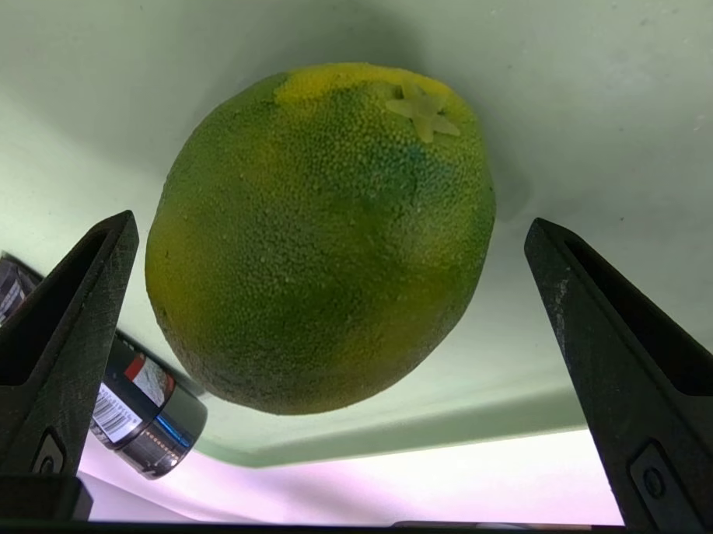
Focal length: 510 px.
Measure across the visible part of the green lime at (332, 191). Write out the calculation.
Actual size: about 6.3 cm
Opposite edges: (269, 412), (369, 64)
Apparent size = sqrt((369 - 269)^2 + (412 - 64)^2) = 362 px
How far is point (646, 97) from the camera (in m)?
0.094
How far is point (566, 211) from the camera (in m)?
0.119
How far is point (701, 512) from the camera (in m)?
0.064
